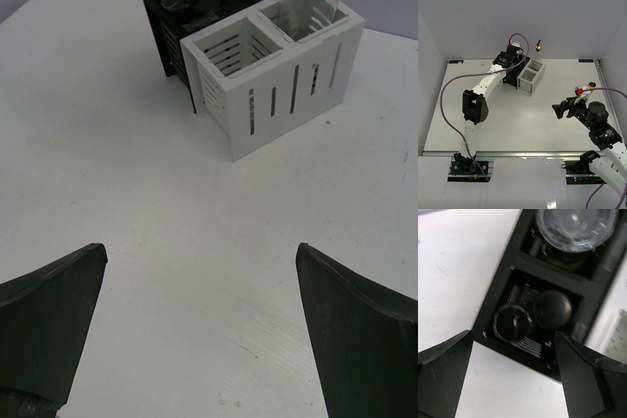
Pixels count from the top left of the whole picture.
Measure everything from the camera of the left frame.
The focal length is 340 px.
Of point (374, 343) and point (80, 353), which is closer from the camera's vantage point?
point (374, 343)

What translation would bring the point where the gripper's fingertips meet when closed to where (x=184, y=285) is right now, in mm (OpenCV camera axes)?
(-25, 70, 249)

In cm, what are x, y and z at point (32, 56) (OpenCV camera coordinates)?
(-33.7, -29.2, 65.5)

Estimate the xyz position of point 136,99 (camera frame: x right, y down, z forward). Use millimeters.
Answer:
(-118, -179, 558)

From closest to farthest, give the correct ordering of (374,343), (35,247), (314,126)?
(374,343) → (35,247) → (314,126)

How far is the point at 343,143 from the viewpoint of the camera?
1.516 ft

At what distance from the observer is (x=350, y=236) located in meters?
0.398

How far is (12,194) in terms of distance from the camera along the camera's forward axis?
50.0 centimetres

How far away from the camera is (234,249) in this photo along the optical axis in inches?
16.20

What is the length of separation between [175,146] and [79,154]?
148 millimetres

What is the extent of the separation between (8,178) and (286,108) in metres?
0.418

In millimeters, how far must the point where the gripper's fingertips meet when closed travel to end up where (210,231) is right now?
278

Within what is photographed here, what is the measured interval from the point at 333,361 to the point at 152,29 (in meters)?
0.513

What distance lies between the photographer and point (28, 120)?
22.44 inches

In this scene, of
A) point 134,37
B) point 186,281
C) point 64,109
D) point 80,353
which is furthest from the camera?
point 134,37

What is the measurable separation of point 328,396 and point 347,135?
0.422m

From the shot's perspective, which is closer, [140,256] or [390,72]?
[140,256]

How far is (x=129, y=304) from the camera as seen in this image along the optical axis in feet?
1.302

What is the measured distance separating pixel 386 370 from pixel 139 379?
33.7cm

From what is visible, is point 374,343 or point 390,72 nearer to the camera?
point 374,343

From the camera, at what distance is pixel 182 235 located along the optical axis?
0.429 metres

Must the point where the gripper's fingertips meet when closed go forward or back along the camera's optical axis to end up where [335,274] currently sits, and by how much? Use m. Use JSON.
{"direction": "back", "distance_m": 0.044}

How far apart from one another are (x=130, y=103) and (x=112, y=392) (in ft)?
1.369

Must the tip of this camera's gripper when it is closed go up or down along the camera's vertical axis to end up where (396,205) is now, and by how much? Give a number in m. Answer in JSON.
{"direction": "up", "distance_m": 0.024}

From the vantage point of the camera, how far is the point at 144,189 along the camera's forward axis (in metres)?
0.471

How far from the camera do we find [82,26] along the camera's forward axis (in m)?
0.679

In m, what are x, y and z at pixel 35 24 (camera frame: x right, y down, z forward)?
(-0.358, -0.379, 0.706)
